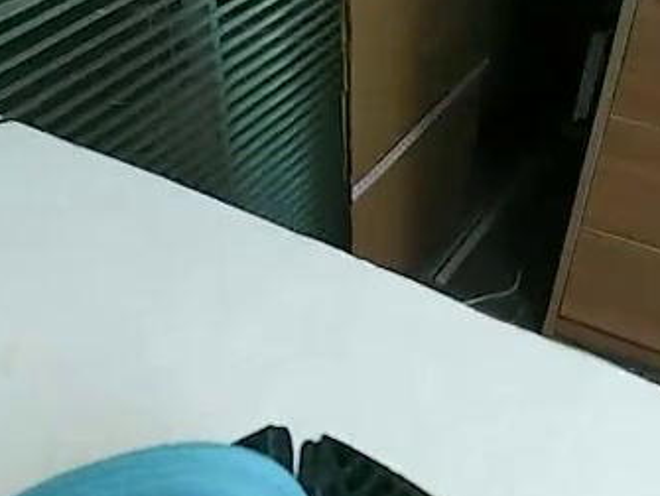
**ok so the point at (x=659, y=398) and the point at (x=132, y=189), which one is further away from the camera in this shot**
The point at (x=132, y=189).

**quick q: the point at (x=46, y=306) farther from cam than the point at (x=653, y=445)?**
Yes.

**Seen from the camera, which is farther off, the point at (x=79, y=382) or the point at (x=657, y=2)?**
The point at (x=657, y=2).

**Tell me how far into the scene the point at (x=355, y=390) sits, measured from the camera. Measure in centimetres.**
46.1 cm.

**I need the actual distance from the point at (x=657, y=2) to the point at (x=653, y=445), not the on-screen one. Measure in centimetres.**
88.1 cm.

**Q: distance between the point at (x=659, y=398) and the point at (x=132, y=189) (centimetres)?**
34.7 cm.

